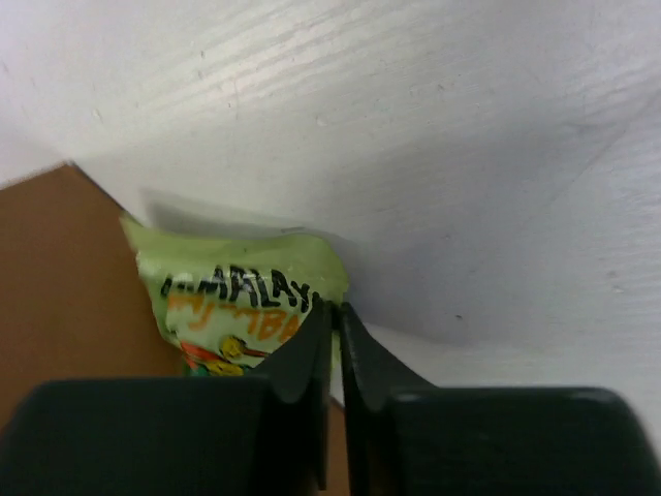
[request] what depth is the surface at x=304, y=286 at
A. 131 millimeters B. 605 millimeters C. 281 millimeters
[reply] A. 131 millimeters
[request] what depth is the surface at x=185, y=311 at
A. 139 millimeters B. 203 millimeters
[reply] A. 139 millimeters
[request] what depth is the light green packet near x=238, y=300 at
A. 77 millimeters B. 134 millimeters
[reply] B. 134 millimeters
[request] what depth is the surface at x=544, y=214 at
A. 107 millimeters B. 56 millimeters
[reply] A. 107 millimeters
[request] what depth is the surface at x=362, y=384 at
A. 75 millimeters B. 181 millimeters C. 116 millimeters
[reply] A. 75 millimeters
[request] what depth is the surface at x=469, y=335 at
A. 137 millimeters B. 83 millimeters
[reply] A. 137 millimeters
